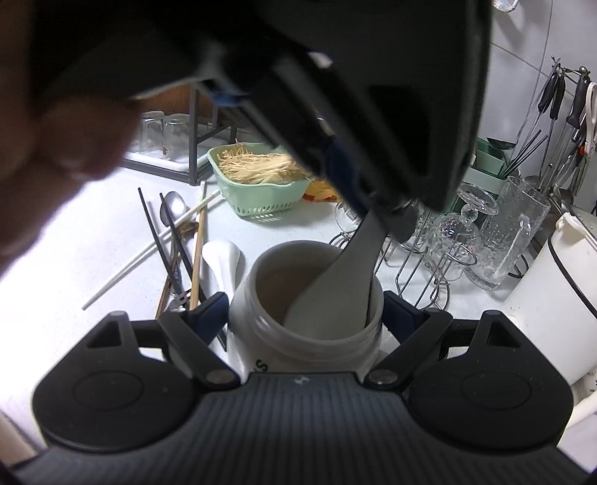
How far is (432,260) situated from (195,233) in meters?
0.299

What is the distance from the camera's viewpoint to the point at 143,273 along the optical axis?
0.861 feet

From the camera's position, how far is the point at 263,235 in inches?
13.89

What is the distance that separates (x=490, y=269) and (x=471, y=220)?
89 millimetres

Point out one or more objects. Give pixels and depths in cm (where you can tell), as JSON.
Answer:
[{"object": "spoon", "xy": [335, 294]}, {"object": "table", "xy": [74, 261], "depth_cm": 24.5}, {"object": "container", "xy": [305, 335]}, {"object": "basket", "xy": [261, 196], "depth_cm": 34.4}]

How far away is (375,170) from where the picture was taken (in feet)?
0.201

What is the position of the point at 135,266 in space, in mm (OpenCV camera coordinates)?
(-186, 41, 267)

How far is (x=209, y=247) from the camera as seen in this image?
297 mm

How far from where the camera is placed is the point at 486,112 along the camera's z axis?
382 mm

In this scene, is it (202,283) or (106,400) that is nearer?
(106,400)

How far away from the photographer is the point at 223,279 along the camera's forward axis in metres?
0.269

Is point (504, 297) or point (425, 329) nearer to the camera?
point (425, 329)

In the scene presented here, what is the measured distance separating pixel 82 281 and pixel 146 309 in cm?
9.4

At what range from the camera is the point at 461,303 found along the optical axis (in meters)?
0.311

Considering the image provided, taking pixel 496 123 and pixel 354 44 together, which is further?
pixel 496 123

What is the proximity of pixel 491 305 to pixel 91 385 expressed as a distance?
42.6cm

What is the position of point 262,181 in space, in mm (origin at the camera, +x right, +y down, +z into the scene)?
(-50, -61, 341)

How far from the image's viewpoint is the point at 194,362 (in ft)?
0.197
